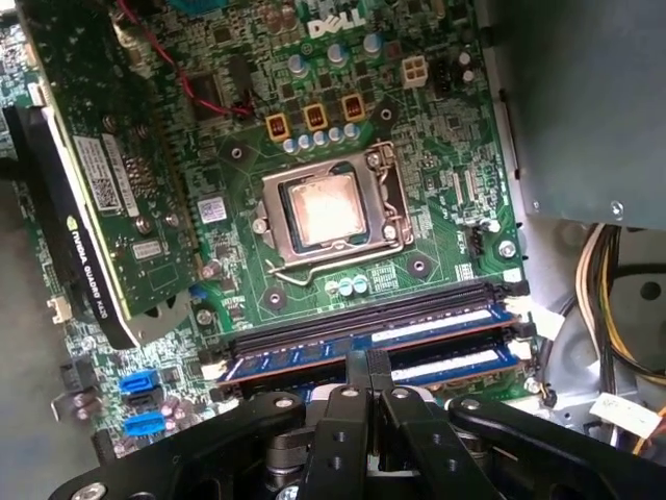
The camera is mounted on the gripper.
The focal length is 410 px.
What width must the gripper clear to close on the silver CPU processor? 0.052 metres
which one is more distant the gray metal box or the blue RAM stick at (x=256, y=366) the blue RAM stick
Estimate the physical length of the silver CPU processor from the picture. 0.073 metres
